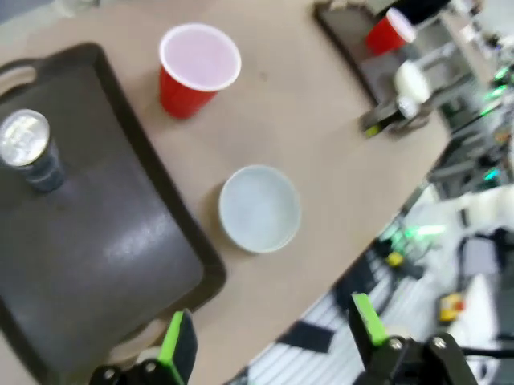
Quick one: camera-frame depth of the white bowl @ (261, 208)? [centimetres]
approximately 40.5 centimetres
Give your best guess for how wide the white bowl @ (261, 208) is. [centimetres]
approximately 11.6 centimetres
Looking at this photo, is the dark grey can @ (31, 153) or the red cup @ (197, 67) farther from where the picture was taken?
the red cup
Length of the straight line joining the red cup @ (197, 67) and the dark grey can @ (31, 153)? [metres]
approximately 0.210 metres
